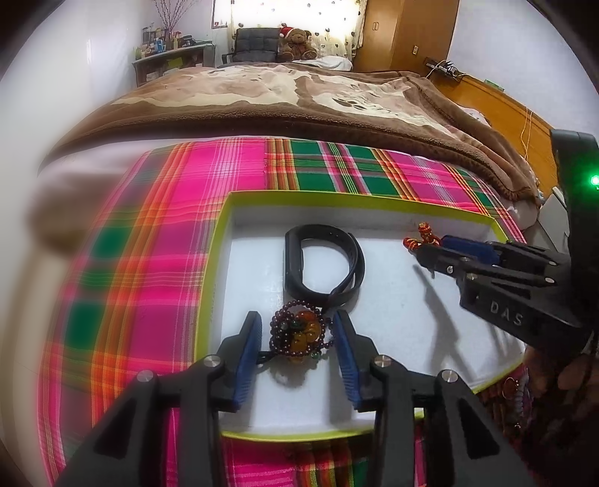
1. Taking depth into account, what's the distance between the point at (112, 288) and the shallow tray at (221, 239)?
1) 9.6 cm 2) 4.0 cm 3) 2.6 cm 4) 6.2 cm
1
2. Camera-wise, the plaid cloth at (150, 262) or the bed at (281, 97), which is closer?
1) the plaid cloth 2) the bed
1
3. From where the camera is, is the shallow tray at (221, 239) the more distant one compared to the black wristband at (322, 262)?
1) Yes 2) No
2
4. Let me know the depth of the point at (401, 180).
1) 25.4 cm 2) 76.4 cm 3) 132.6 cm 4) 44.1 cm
1
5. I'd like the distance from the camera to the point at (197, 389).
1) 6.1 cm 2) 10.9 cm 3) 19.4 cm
1
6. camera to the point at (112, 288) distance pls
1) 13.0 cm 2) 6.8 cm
1
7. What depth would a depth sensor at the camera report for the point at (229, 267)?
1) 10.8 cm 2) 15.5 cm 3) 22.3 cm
2
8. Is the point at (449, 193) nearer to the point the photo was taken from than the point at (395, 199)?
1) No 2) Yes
1
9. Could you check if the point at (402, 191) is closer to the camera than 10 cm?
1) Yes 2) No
2
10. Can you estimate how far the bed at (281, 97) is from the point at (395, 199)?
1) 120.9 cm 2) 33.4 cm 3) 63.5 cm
3
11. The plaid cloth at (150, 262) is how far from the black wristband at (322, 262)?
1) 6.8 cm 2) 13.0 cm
2
